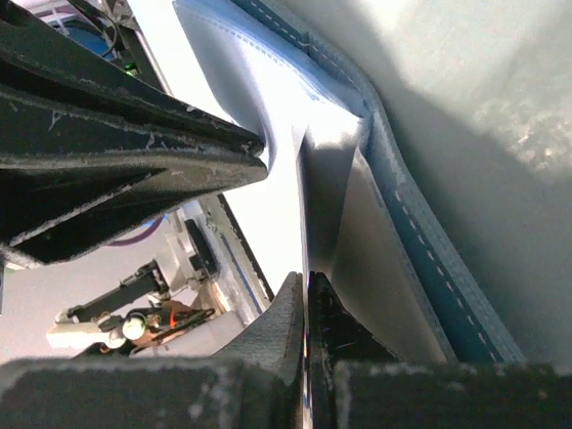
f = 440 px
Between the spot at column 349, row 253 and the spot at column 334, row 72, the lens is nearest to the spot at column 334, row 72.
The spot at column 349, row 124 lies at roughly 8.9 centimetres from the camera.
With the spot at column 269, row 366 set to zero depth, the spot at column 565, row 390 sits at -4.0 centimetres.
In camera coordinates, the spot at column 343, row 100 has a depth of 8.9 centimetres.
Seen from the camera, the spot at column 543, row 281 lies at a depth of 6.6 centimetres.
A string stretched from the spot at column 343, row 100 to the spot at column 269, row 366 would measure 5.3 centimetres.
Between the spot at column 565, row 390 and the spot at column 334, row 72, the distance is 7.6 centimetres.
